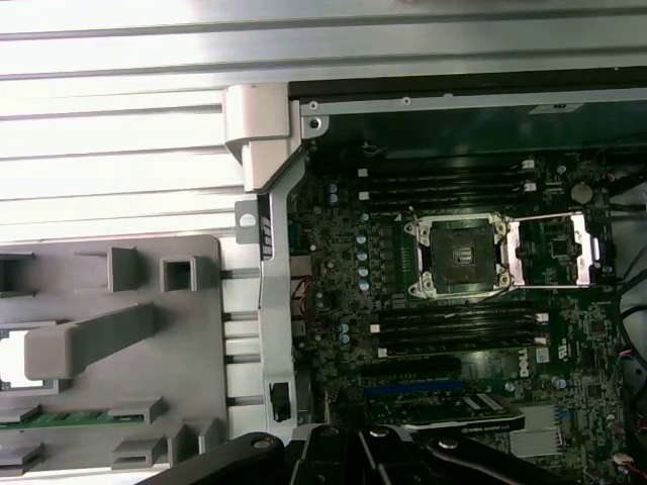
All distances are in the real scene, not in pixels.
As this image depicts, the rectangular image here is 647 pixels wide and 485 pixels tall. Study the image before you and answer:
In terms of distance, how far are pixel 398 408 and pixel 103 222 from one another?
1.025ft

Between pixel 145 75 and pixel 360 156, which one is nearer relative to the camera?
pixel 360 156

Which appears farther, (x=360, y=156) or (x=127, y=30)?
(x=127, y=30)

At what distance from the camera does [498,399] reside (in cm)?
32.0

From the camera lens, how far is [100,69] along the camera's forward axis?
1.253ft

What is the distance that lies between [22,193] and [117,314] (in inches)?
7.02

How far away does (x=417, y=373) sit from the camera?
0.357 m

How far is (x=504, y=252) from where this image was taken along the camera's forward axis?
0.357 metres

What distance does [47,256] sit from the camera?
369 millimetres

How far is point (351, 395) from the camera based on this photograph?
0.358 meters

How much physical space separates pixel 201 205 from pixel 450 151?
232 mm

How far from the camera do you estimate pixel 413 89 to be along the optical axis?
0.213m

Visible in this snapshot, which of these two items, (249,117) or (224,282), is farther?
(224,282)

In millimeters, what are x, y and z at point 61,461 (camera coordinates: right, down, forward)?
(-238, 196, 363)

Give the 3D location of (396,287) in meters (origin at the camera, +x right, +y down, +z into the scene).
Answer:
(0.067, 0.037, 0.359)

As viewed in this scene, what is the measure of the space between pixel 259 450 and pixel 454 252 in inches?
11.80

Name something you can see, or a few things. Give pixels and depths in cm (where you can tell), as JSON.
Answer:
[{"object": "cpu", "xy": [12, 357]}, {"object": "load plate", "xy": [551, 247], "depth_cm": 36.6}]

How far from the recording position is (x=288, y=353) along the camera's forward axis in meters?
0.208
